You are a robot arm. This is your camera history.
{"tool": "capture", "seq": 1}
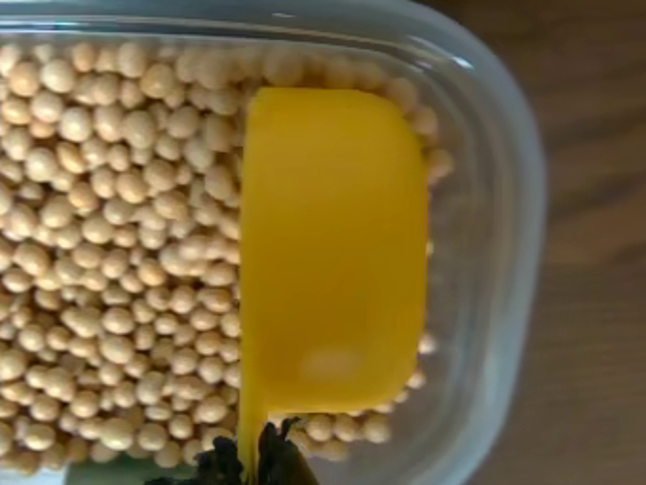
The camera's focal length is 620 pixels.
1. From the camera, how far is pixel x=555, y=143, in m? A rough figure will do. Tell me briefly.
Estimated at 0.20 m.
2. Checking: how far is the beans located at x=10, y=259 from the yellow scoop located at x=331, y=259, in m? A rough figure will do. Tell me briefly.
Close to 0.07 m.
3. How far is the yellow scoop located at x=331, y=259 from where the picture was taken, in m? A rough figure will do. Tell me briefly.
0.10 m or so.
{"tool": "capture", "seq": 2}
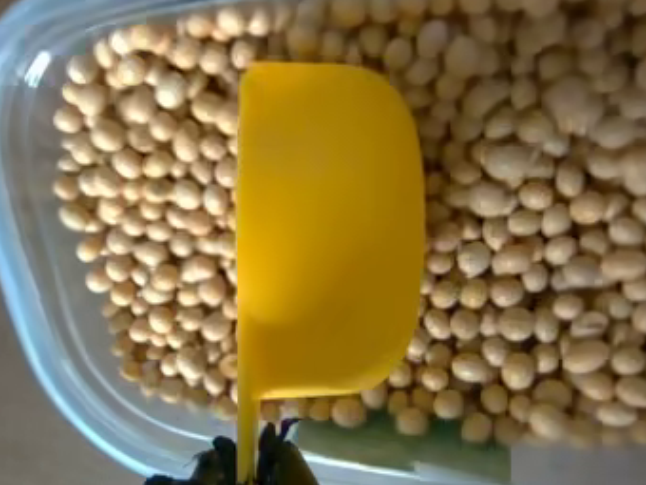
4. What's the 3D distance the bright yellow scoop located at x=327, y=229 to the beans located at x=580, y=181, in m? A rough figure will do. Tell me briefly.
roughly 0.06 m
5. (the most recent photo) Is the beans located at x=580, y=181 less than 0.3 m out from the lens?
Yep
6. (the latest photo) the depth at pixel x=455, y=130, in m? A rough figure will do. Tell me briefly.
Close to 0.13 m.
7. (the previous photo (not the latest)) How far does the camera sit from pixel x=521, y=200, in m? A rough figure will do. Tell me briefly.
About 0.13 m from the camera.
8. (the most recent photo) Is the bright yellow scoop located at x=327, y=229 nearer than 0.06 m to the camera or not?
Nope
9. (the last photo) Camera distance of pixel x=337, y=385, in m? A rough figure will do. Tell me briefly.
Estimated at 0.10 m.
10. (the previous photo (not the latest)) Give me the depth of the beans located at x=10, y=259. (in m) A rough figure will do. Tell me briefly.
About 0.13 m from the camera.
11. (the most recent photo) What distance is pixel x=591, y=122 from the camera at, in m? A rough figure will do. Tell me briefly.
Its depth is about 0.12 m.
